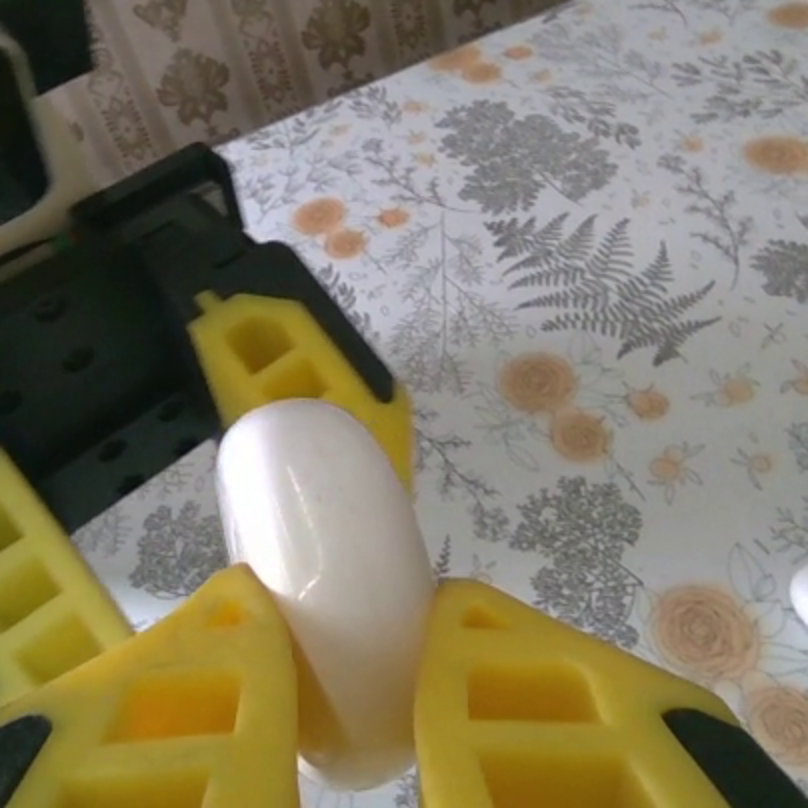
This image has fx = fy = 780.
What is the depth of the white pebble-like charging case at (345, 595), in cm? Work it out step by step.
Real size ≈ 4.4 cm
Endpoints: (273, 402), (408, 765)
Apparent size = √((408 − 273)² + (765 − 402)²) = 387 px
Depth = focal length × real size ÷ apparent size = 780 × 4.4 ÷ 387 = 8.9 cm
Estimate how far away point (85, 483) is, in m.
0.162
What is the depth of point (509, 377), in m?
0.427
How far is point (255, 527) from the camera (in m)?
0.088
